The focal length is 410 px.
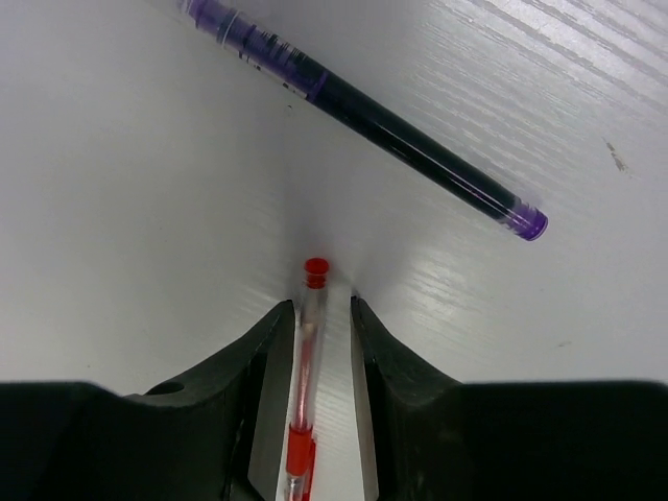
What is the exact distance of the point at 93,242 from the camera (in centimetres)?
14.3

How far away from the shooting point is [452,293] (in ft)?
0.454

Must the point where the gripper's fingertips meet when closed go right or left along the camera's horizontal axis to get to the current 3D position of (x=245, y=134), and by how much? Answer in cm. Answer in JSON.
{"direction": "left", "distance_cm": 2.1}

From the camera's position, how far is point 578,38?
0.097m

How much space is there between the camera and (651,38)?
0.096m

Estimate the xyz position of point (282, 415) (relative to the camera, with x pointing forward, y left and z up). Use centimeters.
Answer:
(11.8, 1.5, -4.6)

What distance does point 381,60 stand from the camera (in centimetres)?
10.4

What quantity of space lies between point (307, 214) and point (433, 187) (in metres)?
0.039

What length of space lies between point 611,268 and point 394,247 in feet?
0.223

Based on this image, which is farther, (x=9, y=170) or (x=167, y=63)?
(x=9, y=170)

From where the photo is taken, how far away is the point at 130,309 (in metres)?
0.157

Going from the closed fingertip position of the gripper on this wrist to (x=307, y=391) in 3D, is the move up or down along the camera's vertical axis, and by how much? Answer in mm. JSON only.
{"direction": "down", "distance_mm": 37}

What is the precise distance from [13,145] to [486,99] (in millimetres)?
141

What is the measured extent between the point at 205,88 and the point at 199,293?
0.236 feet

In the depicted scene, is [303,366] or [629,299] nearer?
[629,299]

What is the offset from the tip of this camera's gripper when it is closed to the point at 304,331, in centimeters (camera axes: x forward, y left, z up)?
(0.4, 0.7, -1.0)

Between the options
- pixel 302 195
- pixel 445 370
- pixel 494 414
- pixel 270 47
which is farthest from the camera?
pixel 445 370

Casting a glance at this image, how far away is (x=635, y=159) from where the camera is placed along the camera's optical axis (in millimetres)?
110

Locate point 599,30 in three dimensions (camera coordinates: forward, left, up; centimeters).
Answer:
(9.6, -6.2, 5.3)

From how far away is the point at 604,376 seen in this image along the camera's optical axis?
0.150 m

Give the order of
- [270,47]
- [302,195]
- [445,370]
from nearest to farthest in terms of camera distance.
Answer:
[270,47] < [302,195] < [445,370]

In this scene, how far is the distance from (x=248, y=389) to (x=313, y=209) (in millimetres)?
64

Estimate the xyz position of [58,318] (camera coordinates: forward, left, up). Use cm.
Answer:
(16.4, 11.2, -2.6)

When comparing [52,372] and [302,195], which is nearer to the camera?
[302,195]

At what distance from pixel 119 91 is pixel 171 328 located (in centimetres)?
8.7

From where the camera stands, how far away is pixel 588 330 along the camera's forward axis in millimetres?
140

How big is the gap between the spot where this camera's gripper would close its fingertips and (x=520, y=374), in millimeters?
79
